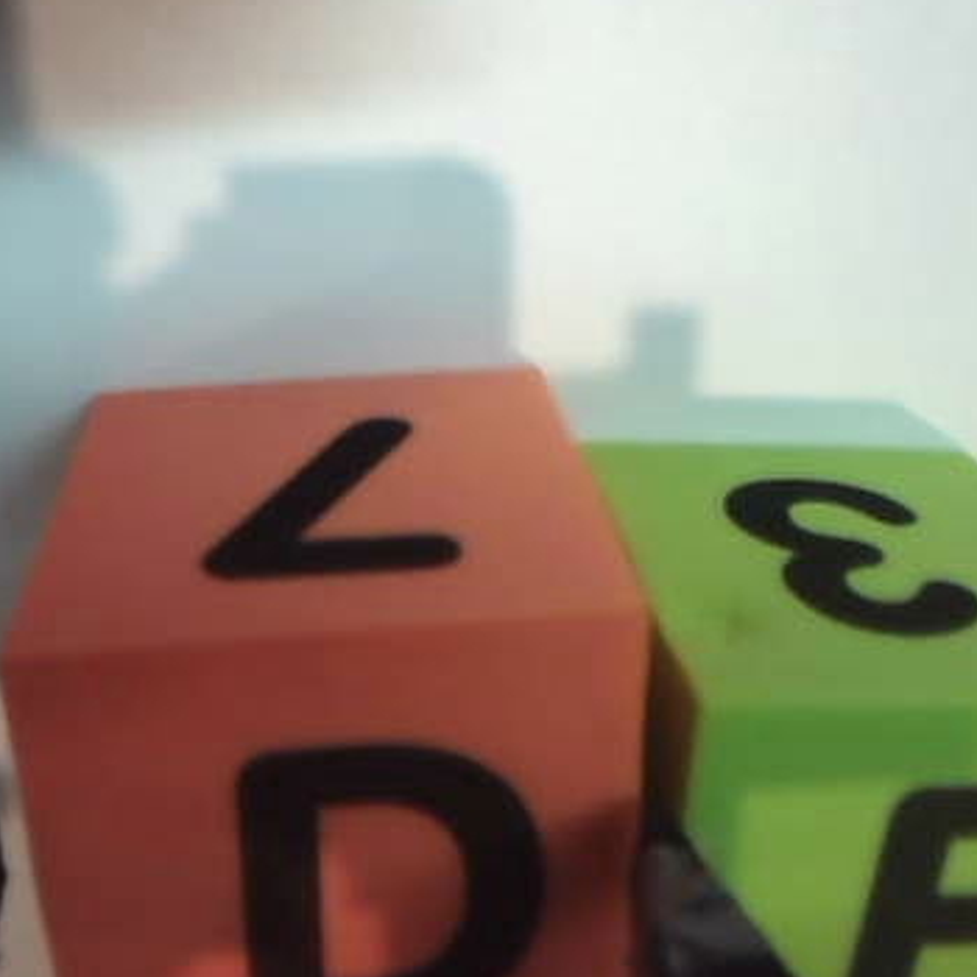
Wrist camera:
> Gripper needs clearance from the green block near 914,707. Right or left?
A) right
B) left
B) left
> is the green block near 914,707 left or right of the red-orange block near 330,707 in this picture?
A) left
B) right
B) right
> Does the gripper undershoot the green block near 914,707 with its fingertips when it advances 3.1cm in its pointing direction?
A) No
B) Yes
A) No
